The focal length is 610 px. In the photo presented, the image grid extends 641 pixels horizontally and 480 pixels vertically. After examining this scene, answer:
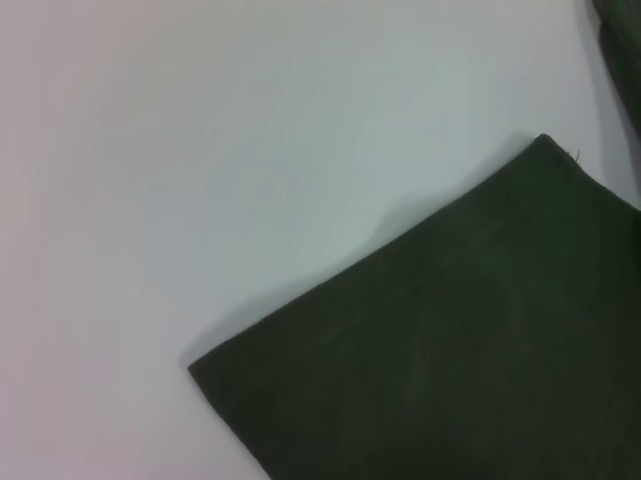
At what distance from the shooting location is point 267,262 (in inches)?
8.81

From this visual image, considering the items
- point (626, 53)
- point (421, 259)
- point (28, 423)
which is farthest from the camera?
point (626, 53)

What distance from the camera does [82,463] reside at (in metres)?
0.186

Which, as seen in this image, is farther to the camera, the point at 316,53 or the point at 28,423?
the point at 316,53

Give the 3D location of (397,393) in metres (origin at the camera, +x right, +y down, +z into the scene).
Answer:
(0.029, 0.052, 0.213)

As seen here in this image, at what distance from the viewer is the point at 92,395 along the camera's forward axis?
19.4 cm

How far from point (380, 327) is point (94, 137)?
12.7 centimetres

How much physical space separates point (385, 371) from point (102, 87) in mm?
152

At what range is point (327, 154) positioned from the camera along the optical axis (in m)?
0.248

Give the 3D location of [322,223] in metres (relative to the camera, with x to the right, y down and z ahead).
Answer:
(0.003, -0.008, 0.235)

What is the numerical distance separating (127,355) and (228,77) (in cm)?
12.0

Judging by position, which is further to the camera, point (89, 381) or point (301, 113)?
point (301, 113)

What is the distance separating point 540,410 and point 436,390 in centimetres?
4.0

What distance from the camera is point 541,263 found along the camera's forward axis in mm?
250

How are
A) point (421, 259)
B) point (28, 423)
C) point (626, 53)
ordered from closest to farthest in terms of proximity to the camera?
1. point (28, 423)
2. point (421, 259)
3. point (626, 53)

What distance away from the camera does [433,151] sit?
0.259 m

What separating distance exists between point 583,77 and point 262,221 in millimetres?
175

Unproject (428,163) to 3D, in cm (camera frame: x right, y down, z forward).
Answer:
(4.8, -3.3, 25.6)

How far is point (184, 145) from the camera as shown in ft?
0.774

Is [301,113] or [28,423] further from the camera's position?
[301,113]

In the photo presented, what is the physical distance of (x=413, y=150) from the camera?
0.257 m

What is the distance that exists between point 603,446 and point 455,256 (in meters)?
0.086

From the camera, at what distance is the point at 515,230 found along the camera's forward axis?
254 mm
